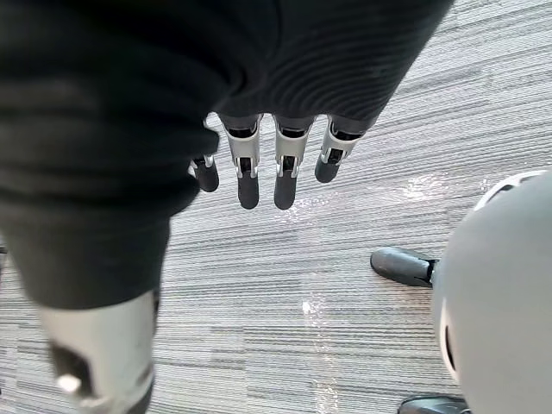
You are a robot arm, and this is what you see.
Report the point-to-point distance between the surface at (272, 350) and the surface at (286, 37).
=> ~66.0cm
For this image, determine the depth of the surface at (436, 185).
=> ~52.2cm
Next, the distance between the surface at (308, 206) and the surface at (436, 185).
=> ~26.3cm
